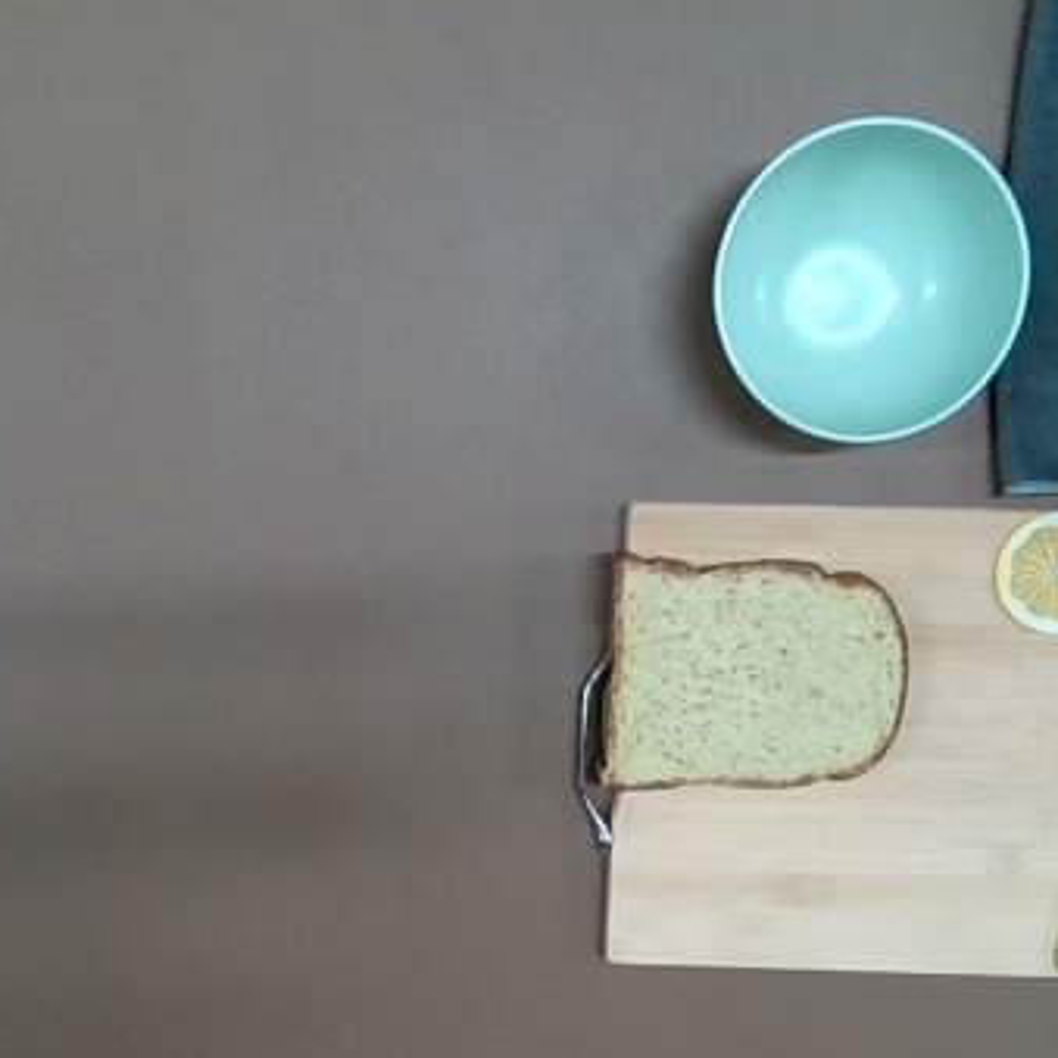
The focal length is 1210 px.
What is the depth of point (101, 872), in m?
0.635
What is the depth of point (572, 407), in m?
0.574
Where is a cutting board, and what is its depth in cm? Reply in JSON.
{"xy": [928, 862], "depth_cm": 60.1}
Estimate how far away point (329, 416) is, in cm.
58.0
